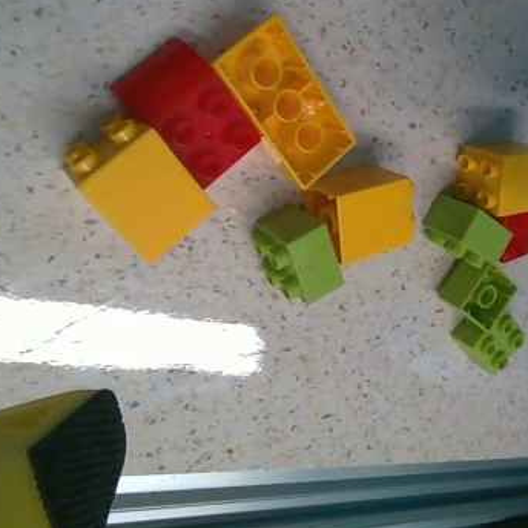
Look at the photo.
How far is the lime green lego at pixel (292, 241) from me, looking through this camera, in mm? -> 240mm
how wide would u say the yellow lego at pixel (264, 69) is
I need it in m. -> 0.031m
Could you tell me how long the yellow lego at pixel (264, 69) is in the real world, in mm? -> 62mm
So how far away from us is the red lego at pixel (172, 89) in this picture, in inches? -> 8.4in
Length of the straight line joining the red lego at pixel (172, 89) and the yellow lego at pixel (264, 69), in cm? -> 3.7cm
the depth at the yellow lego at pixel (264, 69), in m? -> 0.229m
